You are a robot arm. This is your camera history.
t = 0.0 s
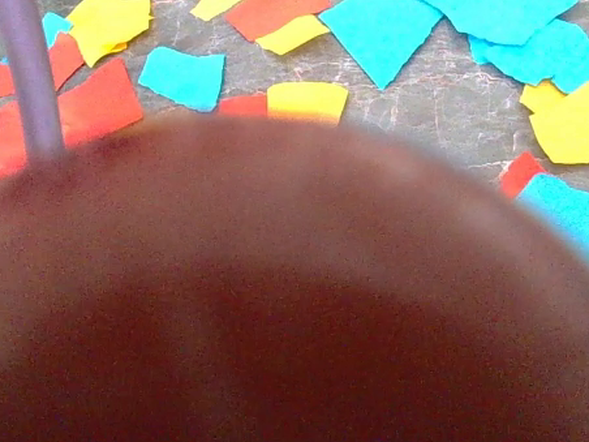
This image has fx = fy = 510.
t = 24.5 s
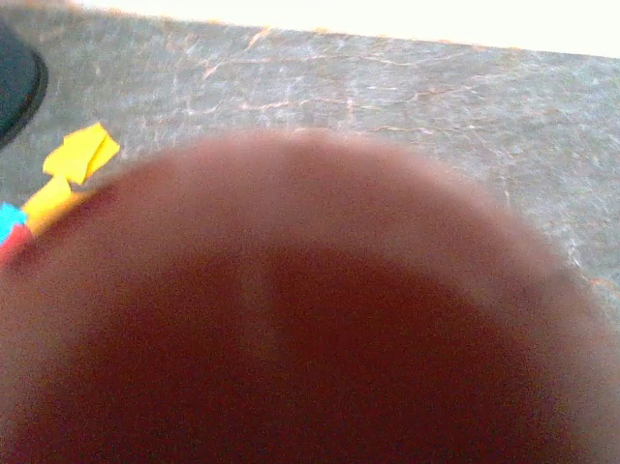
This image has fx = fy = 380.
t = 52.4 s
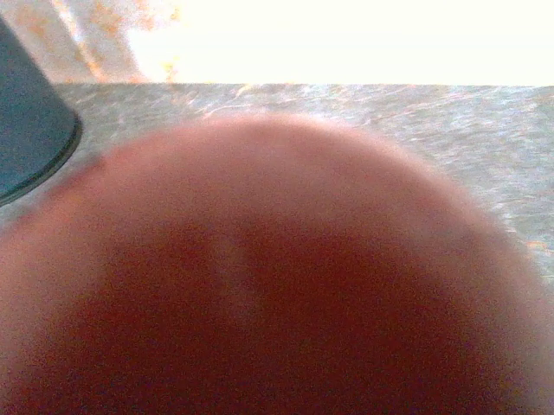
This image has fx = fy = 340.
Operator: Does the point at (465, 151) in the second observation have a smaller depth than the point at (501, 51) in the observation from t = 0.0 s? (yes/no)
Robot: no
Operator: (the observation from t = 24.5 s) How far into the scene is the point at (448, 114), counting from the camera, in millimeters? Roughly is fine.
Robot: ~372 millimetres
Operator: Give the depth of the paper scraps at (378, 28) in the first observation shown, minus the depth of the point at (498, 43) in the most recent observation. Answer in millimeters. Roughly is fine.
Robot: -98 millimetres
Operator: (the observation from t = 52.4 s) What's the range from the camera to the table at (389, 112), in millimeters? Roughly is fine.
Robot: ~453 millimetres
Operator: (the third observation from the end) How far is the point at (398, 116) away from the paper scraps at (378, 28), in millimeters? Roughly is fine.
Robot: ~69 millimetres
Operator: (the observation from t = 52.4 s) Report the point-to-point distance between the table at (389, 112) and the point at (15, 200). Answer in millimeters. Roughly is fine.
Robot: ~503 millimetres
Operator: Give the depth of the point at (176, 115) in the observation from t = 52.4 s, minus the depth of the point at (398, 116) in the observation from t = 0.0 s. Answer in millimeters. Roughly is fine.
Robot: 205 millimetres
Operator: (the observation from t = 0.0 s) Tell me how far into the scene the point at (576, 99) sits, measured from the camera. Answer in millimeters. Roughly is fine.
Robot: ~278 millimetres
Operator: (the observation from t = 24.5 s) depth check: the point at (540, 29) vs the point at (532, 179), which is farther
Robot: the point at (540, 29)
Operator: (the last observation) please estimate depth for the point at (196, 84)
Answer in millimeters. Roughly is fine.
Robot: ~553 millimetres
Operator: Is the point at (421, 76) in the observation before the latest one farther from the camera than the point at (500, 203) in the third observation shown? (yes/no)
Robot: yes
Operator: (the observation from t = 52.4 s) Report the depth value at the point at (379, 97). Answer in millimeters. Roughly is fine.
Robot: ~476 millimetres
